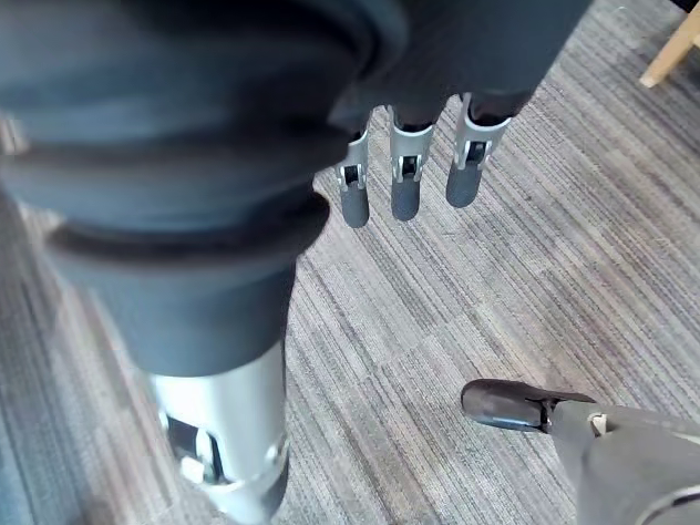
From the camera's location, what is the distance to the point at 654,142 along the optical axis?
664 millimetres

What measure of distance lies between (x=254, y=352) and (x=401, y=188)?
12.9 cm

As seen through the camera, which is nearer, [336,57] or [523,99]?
[336,57]

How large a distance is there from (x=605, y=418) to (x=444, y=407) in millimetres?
271

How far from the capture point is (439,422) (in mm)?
592

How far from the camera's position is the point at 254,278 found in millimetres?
61

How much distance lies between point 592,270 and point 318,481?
598mm

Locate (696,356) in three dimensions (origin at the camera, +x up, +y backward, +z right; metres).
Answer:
(-0.146, -0.554, 0.536)

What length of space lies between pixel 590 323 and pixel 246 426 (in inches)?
26.39

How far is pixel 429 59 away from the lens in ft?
0.262

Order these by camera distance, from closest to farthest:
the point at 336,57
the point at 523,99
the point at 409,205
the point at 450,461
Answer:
the point at 336,57 → the point at 523,99 → the point at 409,205 → the point at 450,461

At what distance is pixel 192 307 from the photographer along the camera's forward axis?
6.0cm

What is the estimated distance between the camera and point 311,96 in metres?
0.061

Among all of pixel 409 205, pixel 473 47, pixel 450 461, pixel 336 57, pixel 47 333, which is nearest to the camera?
pixel 336 57

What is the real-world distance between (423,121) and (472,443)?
1.918ft

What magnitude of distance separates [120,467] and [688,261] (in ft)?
3.648

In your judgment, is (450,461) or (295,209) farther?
(450,461)

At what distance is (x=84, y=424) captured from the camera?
0.716 meters

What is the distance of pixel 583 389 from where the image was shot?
56.8 cm

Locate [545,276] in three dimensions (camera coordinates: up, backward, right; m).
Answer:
(-0.025, -0.624, 0.338)

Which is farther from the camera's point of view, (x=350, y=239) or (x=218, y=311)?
(x=350, y=239)

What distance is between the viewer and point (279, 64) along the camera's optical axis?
54 millimetres

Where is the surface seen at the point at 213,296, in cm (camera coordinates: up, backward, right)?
(-0.6, -6.0, -2.4)
